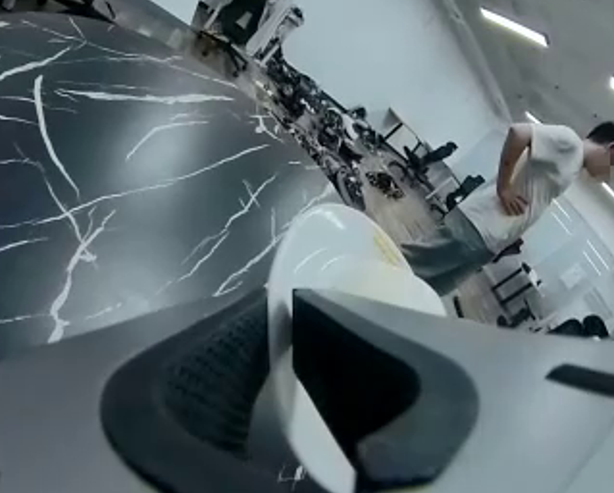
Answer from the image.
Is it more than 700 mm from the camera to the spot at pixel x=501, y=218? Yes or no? yes
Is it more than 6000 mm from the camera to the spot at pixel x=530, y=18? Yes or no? no
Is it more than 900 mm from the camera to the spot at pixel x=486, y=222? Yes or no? yes
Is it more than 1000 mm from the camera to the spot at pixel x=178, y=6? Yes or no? no
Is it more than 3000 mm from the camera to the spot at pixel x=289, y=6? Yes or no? no
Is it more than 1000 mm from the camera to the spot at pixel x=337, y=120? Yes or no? yes
